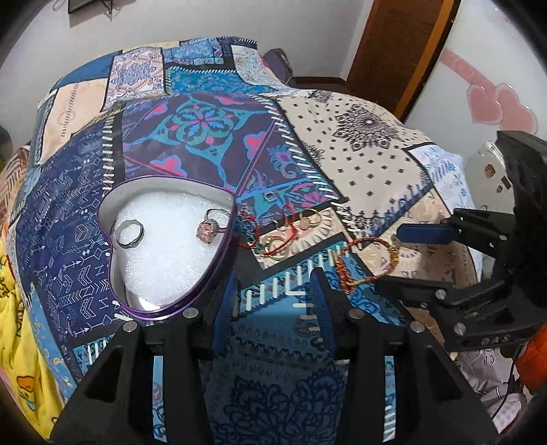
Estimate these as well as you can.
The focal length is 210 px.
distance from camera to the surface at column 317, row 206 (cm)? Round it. 20 centimeters
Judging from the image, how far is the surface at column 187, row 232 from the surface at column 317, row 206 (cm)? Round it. 12 centimeters
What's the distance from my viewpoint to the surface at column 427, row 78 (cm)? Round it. 70 centimeters
